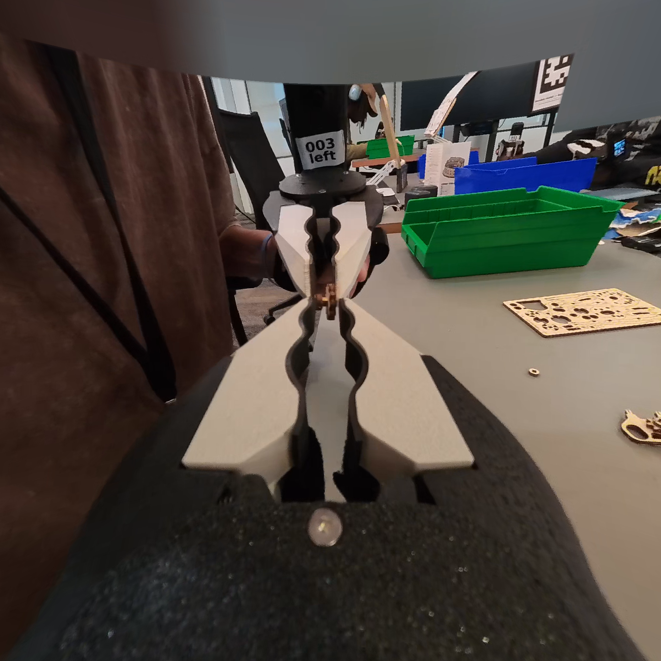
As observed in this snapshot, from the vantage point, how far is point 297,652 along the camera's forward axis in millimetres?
38

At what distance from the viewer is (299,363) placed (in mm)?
102

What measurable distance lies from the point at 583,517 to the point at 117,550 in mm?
260

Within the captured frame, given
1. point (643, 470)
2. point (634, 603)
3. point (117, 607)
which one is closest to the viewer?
point (117, 607)

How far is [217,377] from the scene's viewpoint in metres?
0.087

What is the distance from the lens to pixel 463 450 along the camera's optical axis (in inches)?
2.59

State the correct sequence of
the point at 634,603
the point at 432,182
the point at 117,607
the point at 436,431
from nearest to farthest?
the point at 117,607 → the point at 436,431 → the point at 634,603 → the point at 432,182

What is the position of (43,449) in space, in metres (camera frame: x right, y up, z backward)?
(-0.146, -0.060, -0.146)

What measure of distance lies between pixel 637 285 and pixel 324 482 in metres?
0.536

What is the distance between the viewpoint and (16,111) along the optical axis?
143 millimetres

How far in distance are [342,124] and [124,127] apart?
5.97 inches

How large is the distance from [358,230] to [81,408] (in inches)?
7.77

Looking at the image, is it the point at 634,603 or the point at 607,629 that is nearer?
the point at 607,629

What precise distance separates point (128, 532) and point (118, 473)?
1.4 cm

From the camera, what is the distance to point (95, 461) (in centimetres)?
17.0

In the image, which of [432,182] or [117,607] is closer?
[117,607]

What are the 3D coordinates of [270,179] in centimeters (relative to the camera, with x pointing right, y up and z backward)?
(-28.1, 71.4, -135.4)

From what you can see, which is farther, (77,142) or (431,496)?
(77,142)

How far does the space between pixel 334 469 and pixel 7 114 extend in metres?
0.289

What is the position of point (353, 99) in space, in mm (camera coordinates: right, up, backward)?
(161, 1566, -1939)

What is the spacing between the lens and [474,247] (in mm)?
473

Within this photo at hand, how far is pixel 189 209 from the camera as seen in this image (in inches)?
10.47

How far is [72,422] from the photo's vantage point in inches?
6.29
